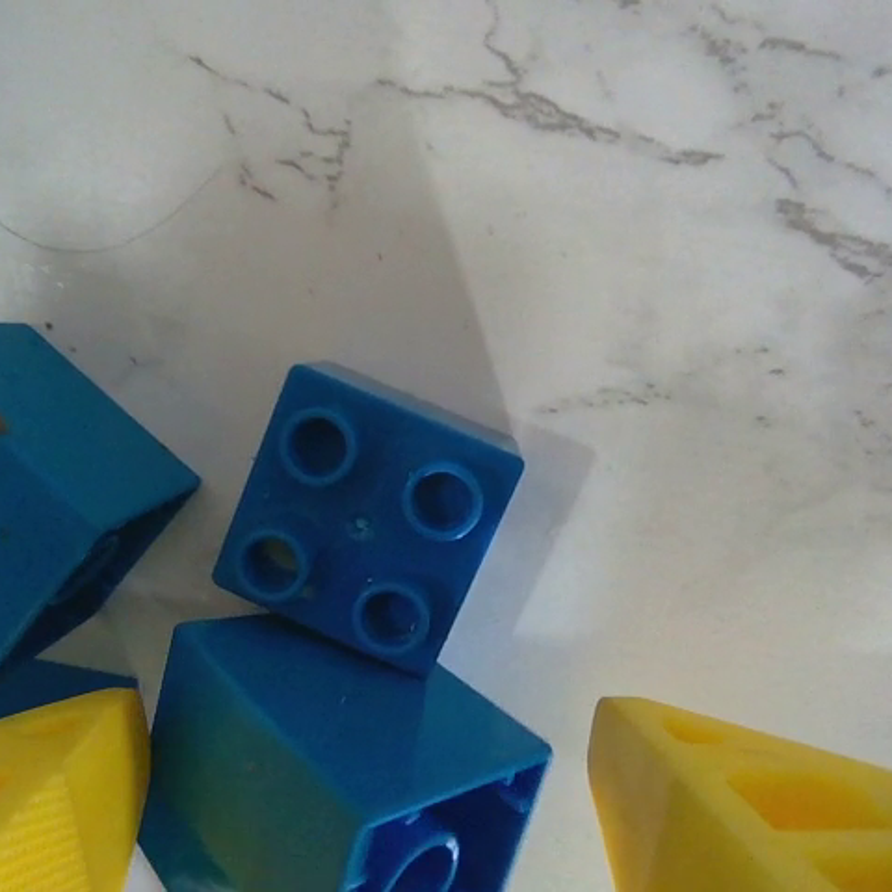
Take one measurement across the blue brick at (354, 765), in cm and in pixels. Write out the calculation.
True size ≈ 4.9 cm
Endpoints: (153, 741), (537, 787)
Size in the image = √((537 - 153)² + (787 - 741)²) = 387 px
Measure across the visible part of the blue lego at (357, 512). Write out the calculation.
True size ≈ 3.0 cm
Endpoints: (253, 469), (479, 563)
Size in the image = √((479 - 253)² + (563 - 469)²) = 245 px
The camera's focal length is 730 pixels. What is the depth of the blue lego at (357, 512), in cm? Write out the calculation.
Depth = focal length · true size / size in the image = 730 · 3.0 / 245 = 8.9 cm
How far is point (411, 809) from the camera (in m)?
0.07
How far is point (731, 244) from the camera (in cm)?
9.8
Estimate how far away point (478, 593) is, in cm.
11.1
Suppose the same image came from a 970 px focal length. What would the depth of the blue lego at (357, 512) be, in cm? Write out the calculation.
Depth = focal length · true size / size in the image = 970 · 3.0 / 245 = 11.9 cm
